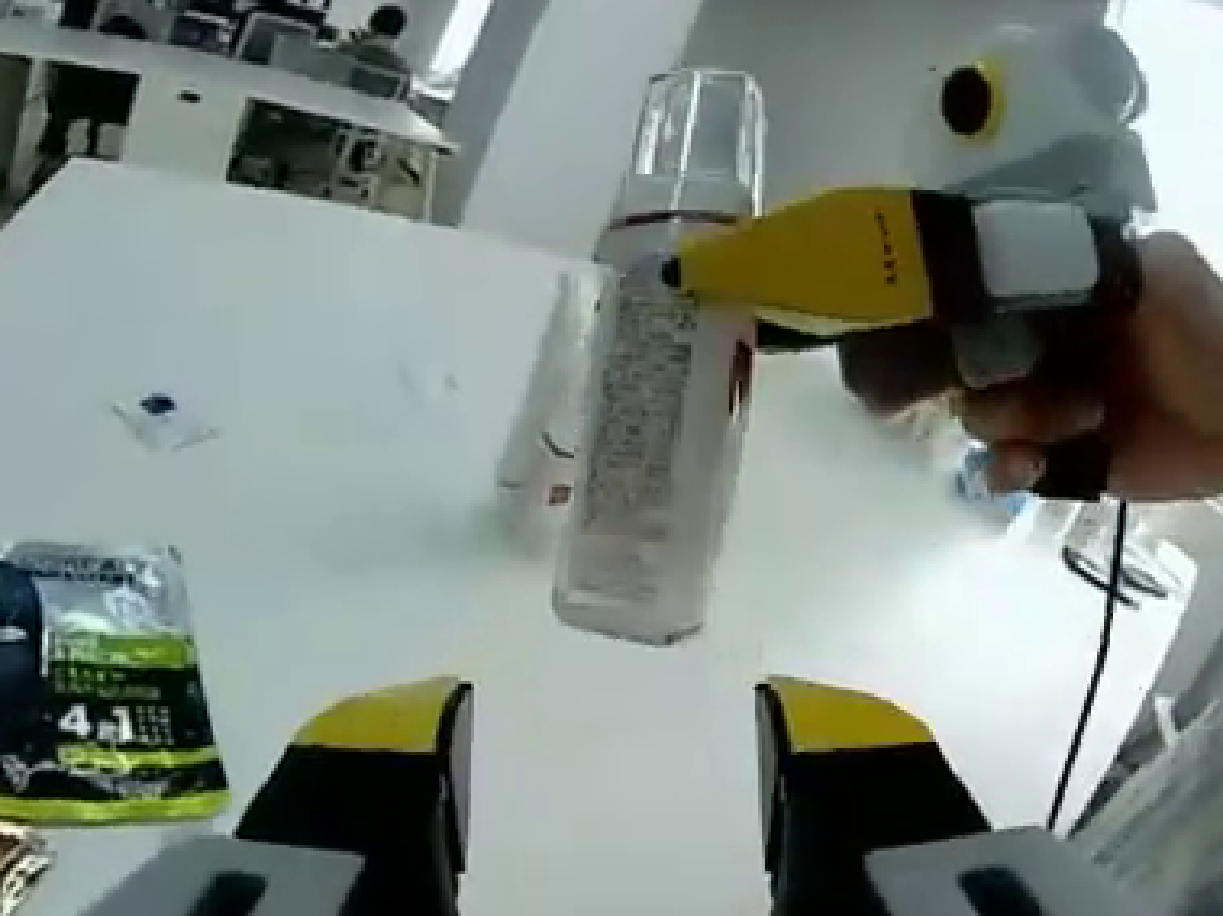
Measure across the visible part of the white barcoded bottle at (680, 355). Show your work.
Physical size ≈ 2.9 cm
Edges: (592, 344), (748, 365)
Size in the image = √((748 − 592)² + (365 − 344)²) = 157 px
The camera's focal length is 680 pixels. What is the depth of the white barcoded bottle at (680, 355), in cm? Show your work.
Distance from the camera = focal length × physical size ÷ size in the image = 680 × 2.9 ÷ 157 = 12.6 cm
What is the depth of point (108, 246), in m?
0.567
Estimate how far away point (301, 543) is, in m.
0.357
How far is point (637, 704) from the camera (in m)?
0.348
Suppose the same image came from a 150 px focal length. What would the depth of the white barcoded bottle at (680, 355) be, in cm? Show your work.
Distance from the camera = focal length × physical size ÷ size in the image = 150 × 2.9 ÷ 157 = 2.8 cm
